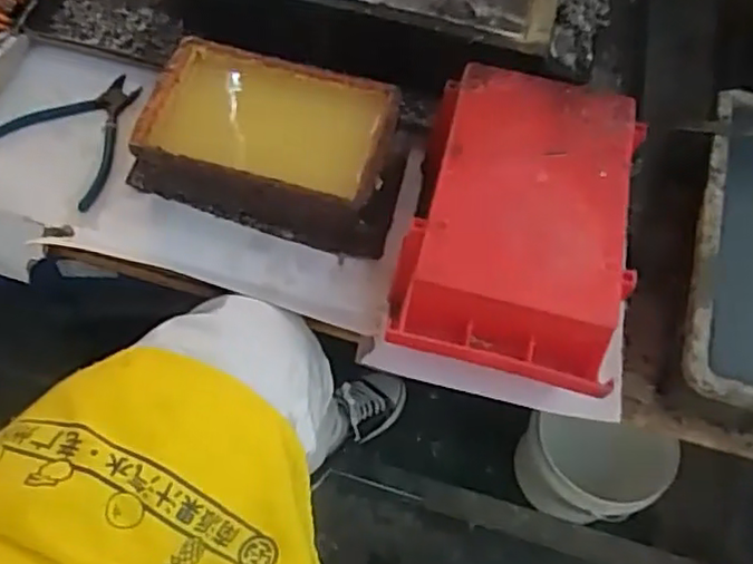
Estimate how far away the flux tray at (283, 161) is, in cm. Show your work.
Endpoints: (140, 113), (401, 180)
Real size ≈ 23.6 cm
Size in pixels = sqrt((401 - 140)^2 + (180 - 113)^2) = 269 px
Focal length ≈ 740 px
Depth = focal length * real size / size in pixels = 740 * 23.6 / 269 = 64.9 cm
